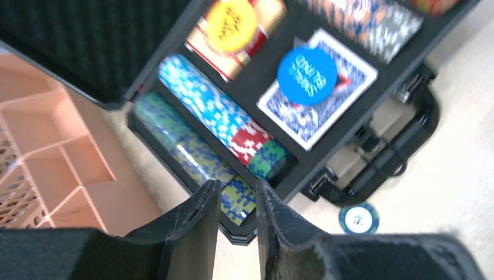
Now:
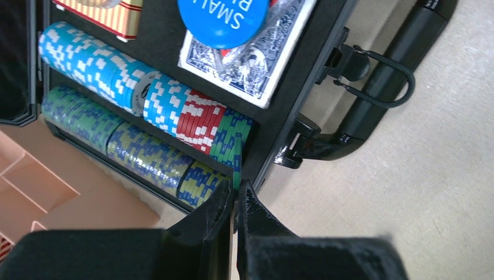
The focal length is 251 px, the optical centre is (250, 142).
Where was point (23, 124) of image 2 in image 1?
[110, 110]
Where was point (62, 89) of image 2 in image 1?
[157, 95]
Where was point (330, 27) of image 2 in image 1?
[362, 113]
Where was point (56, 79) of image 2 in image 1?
[155, 87]
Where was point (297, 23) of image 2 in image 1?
[344, 104]
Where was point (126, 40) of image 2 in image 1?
[226, 80]
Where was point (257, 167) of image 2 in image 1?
[286, 192]
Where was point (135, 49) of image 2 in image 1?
[228, 88]
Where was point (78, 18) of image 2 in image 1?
[196, 57]
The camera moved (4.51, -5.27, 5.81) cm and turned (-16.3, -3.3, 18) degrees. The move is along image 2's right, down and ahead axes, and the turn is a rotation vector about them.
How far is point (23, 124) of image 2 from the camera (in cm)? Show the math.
In image 1: (110, 110)
Lens distortion: small
Corrected for the turn = (110, 110) rotated by (16.3, 3.3, -18) degrees = (107, 82)
Parallax in x = 107 − 23 = 84 px
Pixels from centre = 107 − 250 = -143 px
Depth = (focal length × move right − pixels from centre × move ahead) / parallax = (251 × 4.51 − (-143) × 5.81) / 84 = (1132.01 − (-830.83)) / 84 = 1962.84 / 84 = 23.4 cm
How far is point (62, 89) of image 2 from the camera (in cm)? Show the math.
In image 1: (157, 95)
Lens distortion: small
Corrected for the turn = (157, 95) rotated by (16.3, 3.3, -18) degrees = (144, 50)
Parallax in x = 144 − 62 = 82 px
Pixels from centre = 144 − 250 = -106 px
Depth = (focal length × move right − pixels from centre × move ahead) / parallax = (251 × 4.51 − (-106) × 5.81) / 82 = (1132.01 − (-615.86)) / 82 = 1747.87 / 82 = 21.3 cm
